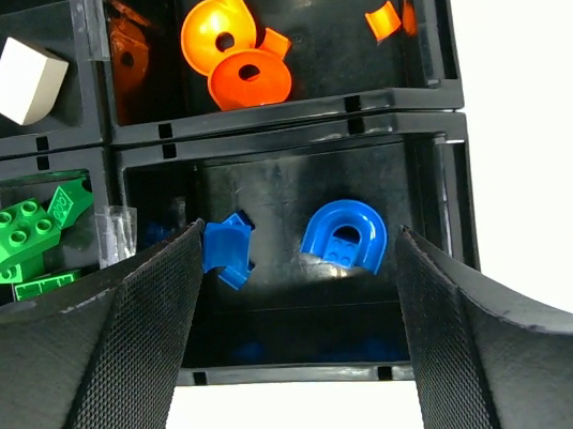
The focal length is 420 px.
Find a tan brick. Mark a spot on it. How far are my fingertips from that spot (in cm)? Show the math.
Where the fingertips would meet: pixel (297, 233), depth ≈ 14.9 cm
Tan brick: pixel (25, 81), depth ≈ 26.5 cm
Ahead = object depth − fingertip depth = 26.5 − 14.9 = 11.6 cm
Right of the fingertips ≈ -17.9 cm
Down from the fingertips ≈ -8.3 cm
Straight-line distance = √(ahead² + right² + down²) = √(11.6² + (-17.9)² + (-8.3)²) = 22.9 cm
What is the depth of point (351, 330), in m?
0.23
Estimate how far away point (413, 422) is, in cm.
26.7
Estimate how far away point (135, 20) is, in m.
0.23
